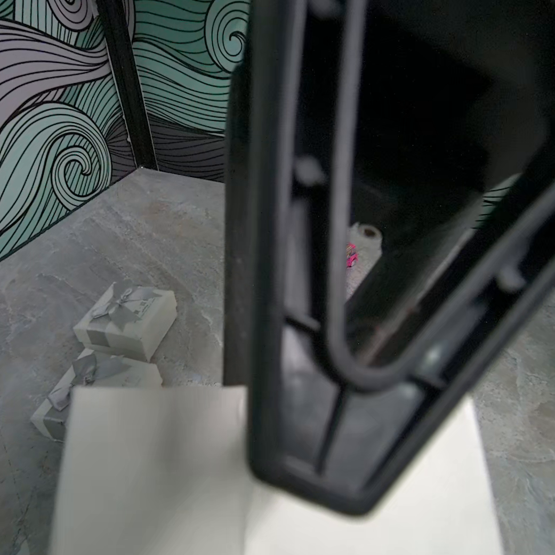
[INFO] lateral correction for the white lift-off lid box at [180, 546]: Left
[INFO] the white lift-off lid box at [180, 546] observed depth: 5.7 cm
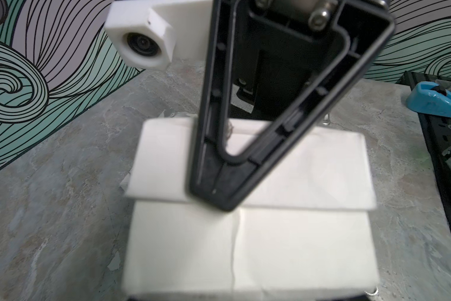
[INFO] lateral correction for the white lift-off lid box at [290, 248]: Right
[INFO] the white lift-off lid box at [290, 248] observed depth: 6.0 cm
